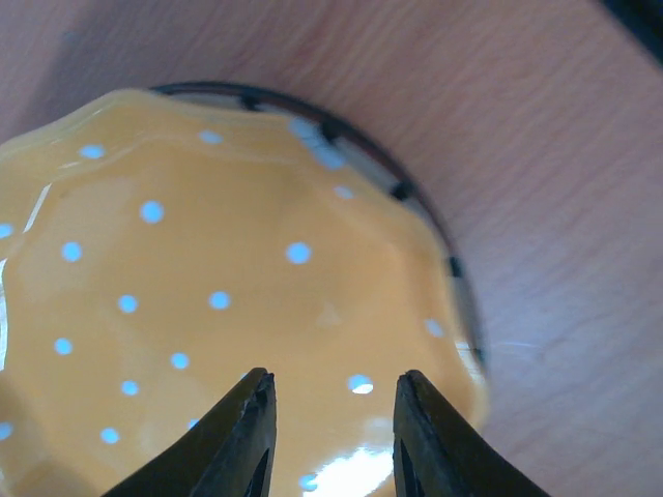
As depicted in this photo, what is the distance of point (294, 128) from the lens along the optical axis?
0.366ft

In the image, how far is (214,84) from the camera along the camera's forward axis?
0.607 ft

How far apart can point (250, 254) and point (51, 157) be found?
71mm

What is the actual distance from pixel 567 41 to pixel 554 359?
0.142 meters

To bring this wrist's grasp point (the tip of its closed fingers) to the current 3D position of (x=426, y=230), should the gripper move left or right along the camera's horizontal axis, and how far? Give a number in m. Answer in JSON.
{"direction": "right", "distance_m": 0.025}

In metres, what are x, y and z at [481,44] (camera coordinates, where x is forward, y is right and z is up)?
(0.169, 0.063, 0.085)

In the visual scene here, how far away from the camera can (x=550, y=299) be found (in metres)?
0.187

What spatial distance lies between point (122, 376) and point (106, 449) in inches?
1.43

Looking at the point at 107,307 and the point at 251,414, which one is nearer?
the point at 251,414

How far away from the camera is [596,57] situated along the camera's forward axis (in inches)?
6.50

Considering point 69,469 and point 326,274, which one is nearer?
point 326,274

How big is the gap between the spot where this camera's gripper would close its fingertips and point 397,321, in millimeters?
43

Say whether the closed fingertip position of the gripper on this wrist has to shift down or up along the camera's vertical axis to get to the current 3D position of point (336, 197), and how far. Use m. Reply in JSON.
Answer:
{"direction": "up", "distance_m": 0.047}

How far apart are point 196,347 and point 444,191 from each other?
12.3 centimetres

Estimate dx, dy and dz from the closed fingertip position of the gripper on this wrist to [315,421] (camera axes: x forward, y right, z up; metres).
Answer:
(0.051, -0.007, -0.031)

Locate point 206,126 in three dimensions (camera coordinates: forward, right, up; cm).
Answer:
(12.0, -3.7, 3.6)

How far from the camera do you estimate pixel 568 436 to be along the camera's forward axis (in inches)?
7.84

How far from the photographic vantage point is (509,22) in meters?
0.166

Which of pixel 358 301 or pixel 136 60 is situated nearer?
pixel 358 301

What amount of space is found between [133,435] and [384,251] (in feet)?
0.415

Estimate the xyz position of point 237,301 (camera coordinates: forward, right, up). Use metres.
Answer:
(0.141, -0.032, -0.019)

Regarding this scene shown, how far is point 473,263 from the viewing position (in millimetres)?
188

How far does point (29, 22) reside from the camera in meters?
0.188

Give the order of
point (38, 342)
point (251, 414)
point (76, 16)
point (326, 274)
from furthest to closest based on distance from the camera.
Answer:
point (76, 16) > point (38, 342) > point (326, 274) > point (251, 414)

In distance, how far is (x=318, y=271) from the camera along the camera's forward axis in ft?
0.438

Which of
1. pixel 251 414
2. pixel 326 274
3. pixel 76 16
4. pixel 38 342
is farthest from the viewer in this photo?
pixel 76 16

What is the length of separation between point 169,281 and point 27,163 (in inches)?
2.28
